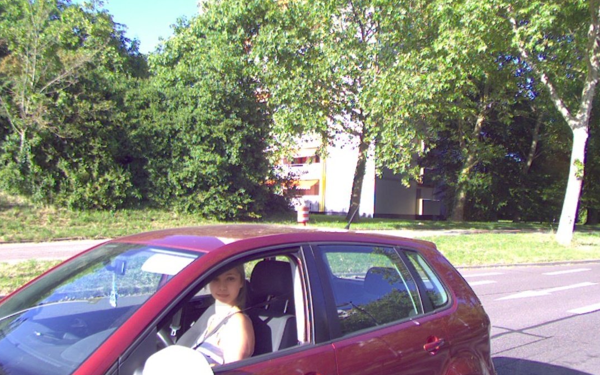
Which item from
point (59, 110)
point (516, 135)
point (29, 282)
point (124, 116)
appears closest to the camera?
point (29, 282)

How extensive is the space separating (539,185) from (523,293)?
33.4 meters

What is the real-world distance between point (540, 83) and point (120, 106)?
801 inches

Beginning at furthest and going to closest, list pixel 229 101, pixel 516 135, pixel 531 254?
pixel 516 135 → pixel 229 101 → pixel 531 254

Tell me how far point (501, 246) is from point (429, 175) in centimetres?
2272

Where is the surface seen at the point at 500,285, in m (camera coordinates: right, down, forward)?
(4.38, 2.08, 12.44)

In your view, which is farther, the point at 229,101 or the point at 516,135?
the point at 516,135

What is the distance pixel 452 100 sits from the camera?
3011 cm

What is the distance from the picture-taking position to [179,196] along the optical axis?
70.6 ft

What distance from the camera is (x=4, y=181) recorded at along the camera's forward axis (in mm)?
17907

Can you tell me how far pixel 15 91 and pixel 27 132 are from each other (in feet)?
5.78

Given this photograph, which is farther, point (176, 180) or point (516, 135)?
point (516, 135)

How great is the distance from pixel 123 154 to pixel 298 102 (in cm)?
728

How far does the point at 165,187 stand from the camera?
2154 cm

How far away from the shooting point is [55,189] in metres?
19.2

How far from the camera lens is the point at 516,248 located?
65.5ft

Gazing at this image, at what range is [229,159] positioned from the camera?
74.7 feet

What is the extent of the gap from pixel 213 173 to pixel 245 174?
183 cm

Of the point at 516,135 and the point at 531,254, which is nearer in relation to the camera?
the point at 531,254

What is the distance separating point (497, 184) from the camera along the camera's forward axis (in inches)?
1547

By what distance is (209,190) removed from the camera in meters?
21.9

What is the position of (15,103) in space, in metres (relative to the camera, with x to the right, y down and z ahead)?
(-10.42, -2.97, 19.56)

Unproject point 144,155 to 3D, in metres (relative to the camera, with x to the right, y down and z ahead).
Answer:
(-6.27, -1.24, 21.82)
